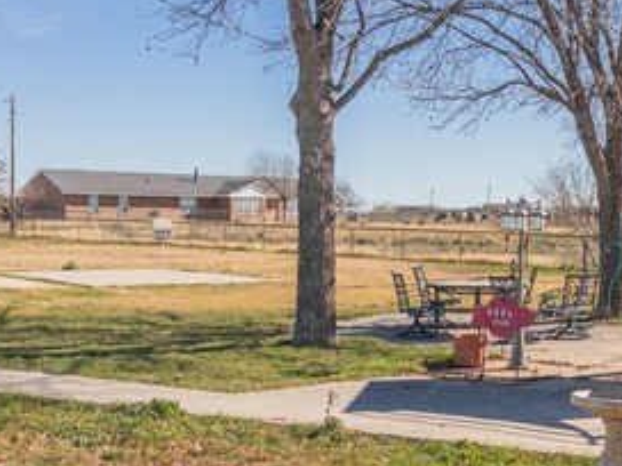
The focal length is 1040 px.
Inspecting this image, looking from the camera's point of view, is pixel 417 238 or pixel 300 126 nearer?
pixel 300 126

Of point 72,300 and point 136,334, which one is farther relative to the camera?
point 72,300

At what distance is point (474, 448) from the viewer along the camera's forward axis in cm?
724

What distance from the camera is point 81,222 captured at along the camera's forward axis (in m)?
73.8

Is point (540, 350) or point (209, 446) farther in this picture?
point (540, 350)

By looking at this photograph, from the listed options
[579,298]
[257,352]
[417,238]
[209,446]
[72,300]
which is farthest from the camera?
[417,238]

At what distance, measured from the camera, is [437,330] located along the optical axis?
15.0m

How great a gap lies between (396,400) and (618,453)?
393cm

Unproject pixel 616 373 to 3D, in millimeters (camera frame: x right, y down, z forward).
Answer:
(3268, 1509, 10939)

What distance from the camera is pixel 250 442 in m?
7.67

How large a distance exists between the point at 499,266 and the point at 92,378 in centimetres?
2168

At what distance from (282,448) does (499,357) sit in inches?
223

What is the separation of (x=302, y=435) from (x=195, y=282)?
18361 mm

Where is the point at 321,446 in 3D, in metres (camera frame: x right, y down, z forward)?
(0.08, 1.52, 7.48)

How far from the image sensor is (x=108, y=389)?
1006 centimetres

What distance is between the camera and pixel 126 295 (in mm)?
21629

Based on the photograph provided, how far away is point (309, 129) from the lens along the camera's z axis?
43.6 ft

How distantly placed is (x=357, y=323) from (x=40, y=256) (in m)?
23.4

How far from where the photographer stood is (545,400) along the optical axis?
9429mm

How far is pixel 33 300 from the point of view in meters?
19.9

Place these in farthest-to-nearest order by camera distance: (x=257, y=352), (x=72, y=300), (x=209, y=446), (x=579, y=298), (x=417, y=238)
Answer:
1. (x=417, y=238)
2. (x=72, y=300)
3. (x=579, y=298)
4. (x=257, y=352)
5. (x=209, y=446)

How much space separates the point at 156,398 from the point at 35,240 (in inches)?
1737

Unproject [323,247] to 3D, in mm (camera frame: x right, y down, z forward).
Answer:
(173, 191, 13444)
